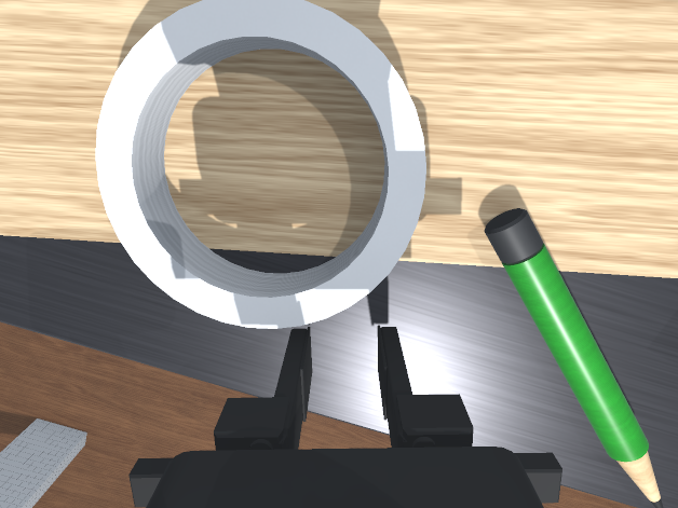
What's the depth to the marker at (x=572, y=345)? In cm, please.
15.9

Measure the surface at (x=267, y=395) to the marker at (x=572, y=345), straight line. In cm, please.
11.3

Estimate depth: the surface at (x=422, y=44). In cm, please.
14.9

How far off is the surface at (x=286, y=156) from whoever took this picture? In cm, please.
16.1

